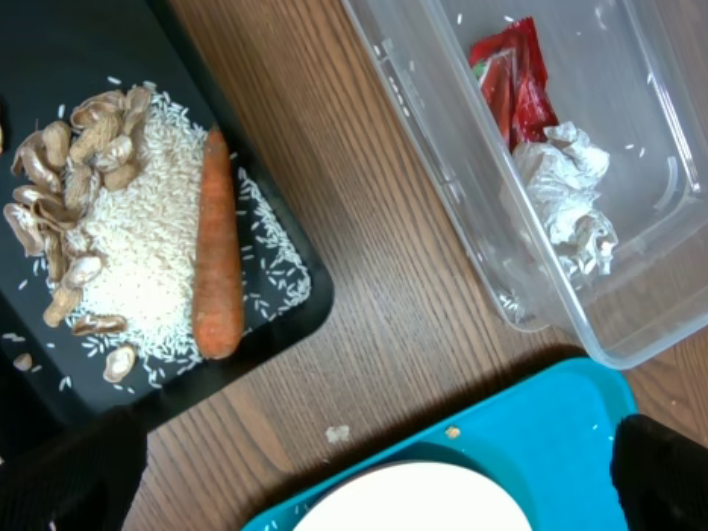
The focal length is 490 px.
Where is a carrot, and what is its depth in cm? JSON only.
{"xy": [219, 290], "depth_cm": 26.5}
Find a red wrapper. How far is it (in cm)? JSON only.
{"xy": [508, 67], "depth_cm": 29.0}
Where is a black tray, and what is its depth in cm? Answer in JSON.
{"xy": [26, 43], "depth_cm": 25.4}
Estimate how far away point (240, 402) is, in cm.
30.5
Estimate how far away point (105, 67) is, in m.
0.26
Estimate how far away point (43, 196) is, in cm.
25.7
